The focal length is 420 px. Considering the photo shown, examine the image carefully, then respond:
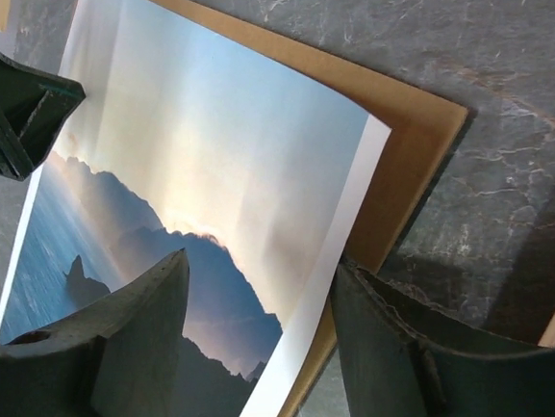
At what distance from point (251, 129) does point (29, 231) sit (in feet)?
0.87

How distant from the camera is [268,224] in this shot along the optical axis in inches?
7.16

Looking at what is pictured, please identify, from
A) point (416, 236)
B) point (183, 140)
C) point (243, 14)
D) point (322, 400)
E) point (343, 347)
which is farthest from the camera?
point (183, 140)

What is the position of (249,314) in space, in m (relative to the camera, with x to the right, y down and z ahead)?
(-0.013, 0.047, 0.185)

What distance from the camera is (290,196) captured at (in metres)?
0.17

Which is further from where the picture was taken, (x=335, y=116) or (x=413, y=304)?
(x=335, y=116)

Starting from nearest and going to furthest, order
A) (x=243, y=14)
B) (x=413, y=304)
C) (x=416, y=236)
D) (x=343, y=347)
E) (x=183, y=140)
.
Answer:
(x=413, y=304)
(x=343, y=347)
(x=416, y=236)
(x=243, y=14)
(x=183, y=140)

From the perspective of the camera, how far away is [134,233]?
0.25m

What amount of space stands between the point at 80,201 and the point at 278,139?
0.18m

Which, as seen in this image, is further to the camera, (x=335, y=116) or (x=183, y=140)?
(x=183, y=140)

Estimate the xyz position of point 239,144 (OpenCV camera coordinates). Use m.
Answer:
(-0.018, -0.030, 0.195)

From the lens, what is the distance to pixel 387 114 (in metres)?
0.15

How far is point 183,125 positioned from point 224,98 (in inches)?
1.30

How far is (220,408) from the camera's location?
0.20 m

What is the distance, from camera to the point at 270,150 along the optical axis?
183 millimetres

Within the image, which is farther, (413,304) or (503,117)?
(503,117)

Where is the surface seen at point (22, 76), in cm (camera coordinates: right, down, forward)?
(-14.6, -7.6, 23.2)

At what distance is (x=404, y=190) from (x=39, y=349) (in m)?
0.12

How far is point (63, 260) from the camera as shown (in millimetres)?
308

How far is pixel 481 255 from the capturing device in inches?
5.08

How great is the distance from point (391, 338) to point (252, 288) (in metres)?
0.11

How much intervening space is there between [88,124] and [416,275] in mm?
249

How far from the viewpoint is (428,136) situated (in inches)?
5.52
